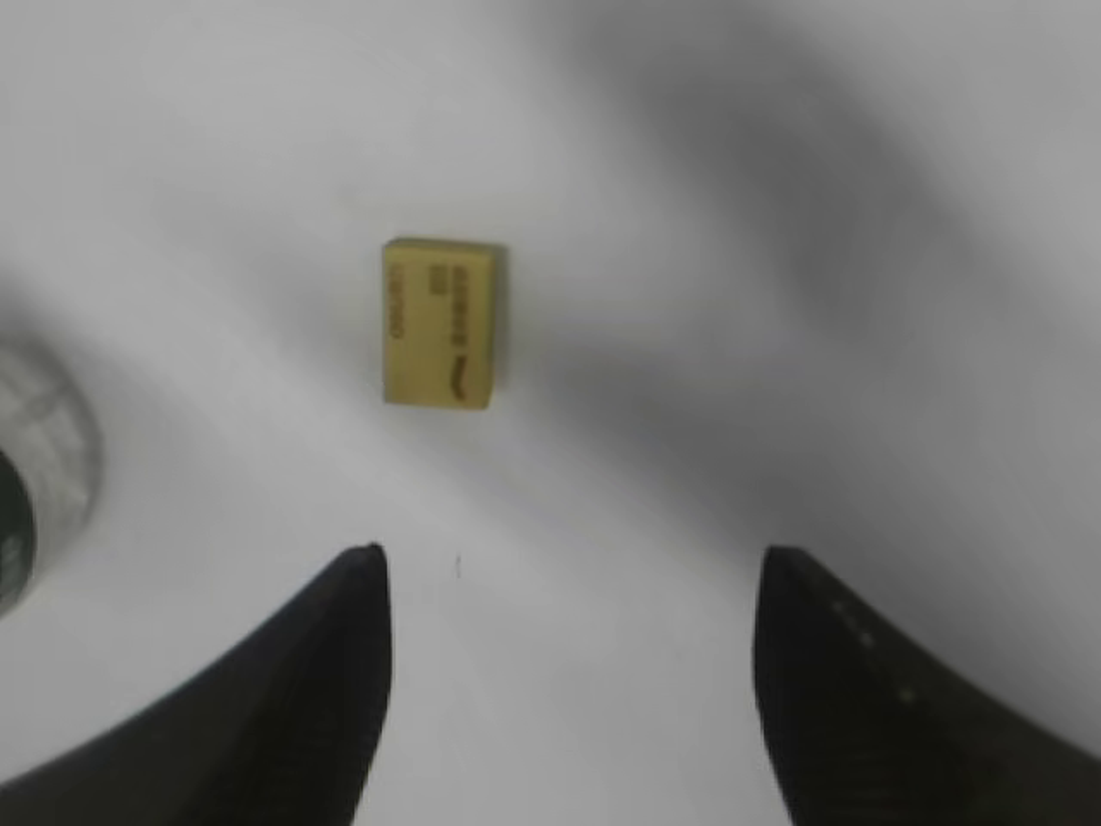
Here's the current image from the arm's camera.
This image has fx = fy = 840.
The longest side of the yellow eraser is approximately 33 mm.
